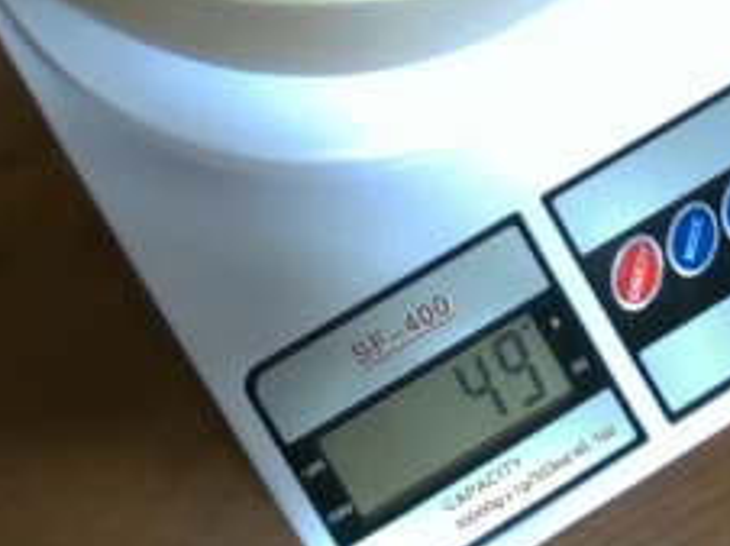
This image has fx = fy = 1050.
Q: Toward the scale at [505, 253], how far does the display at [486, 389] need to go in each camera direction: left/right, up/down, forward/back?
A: Right 4 mm, then up 28 mm, then forward 0 mm
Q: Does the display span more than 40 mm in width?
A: No
